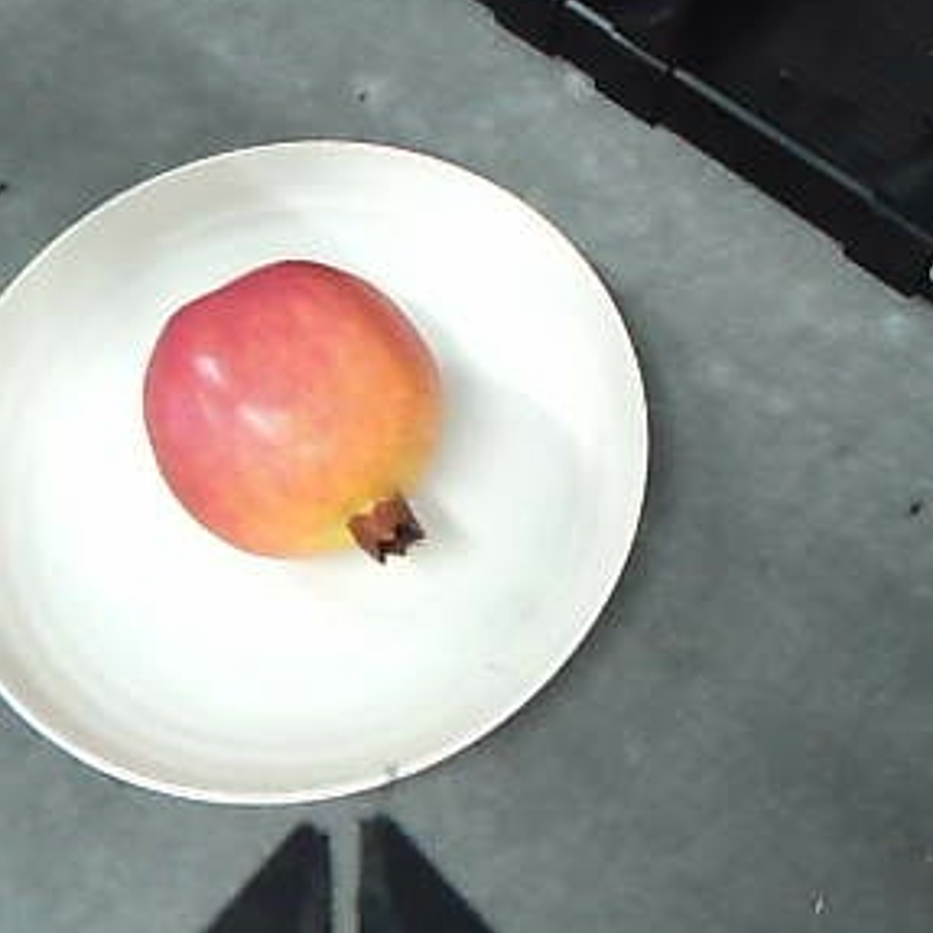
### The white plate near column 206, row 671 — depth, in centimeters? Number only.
40

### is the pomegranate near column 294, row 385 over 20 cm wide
no

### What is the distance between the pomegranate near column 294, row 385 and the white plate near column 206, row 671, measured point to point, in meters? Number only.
0.09

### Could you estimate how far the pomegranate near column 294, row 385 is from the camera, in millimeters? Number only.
367

